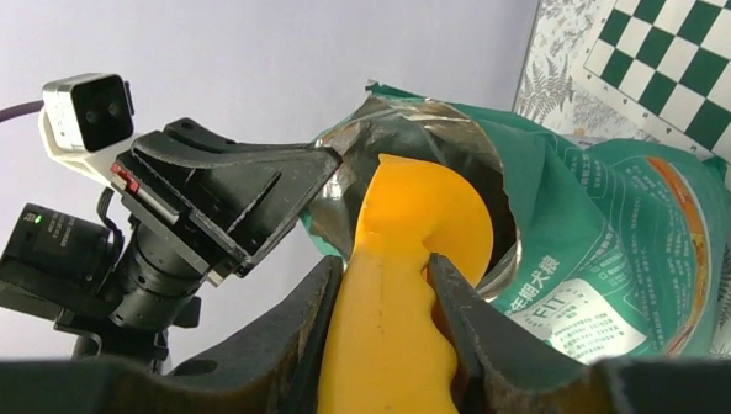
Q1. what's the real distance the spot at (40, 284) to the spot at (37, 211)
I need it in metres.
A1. About 0.046 m, straight-line.

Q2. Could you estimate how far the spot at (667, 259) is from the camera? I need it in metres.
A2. It's about 0.305 m away.

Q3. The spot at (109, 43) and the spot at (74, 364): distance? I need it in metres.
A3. That's roughly 0.760 m.

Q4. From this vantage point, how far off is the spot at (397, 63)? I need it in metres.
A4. Around 0.801 m.

